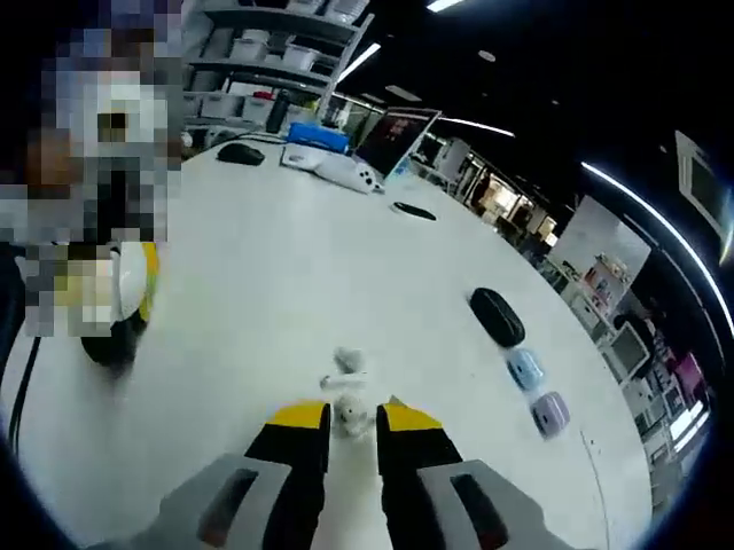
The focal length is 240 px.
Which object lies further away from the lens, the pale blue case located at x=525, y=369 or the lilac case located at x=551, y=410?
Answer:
pale blue case
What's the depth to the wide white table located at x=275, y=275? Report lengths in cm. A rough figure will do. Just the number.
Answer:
19
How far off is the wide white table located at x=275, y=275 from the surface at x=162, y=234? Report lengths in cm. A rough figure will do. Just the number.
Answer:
13
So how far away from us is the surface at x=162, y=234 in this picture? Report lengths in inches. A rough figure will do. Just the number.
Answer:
7
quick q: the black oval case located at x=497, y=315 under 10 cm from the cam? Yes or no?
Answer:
no
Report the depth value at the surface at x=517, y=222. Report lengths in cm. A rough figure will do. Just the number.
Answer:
467
